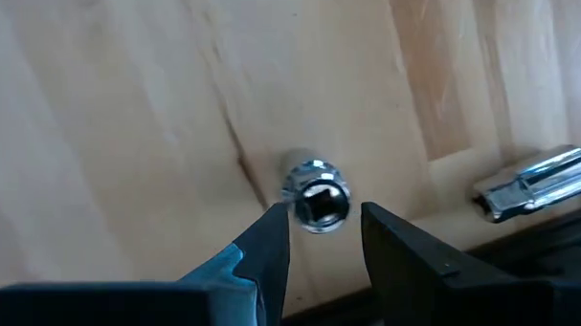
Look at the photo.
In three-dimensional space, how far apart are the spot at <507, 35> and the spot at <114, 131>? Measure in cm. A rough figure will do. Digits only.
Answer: 22
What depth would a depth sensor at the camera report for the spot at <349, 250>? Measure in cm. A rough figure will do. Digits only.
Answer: 18
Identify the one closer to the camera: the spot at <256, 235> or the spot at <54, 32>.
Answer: spot at <256, 235>
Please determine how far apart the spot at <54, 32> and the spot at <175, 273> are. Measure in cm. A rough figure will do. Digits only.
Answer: 14
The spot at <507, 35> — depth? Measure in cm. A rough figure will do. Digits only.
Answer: 17
